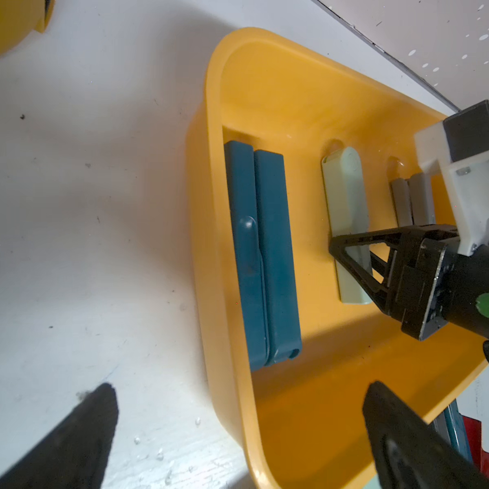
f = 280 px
Q: Should you shift left or right to be lined up with the box at (214, 177)?
A: Left.
Q: To point my fingers straight at the box at (214, 177), up or down in my image?
A: Up.
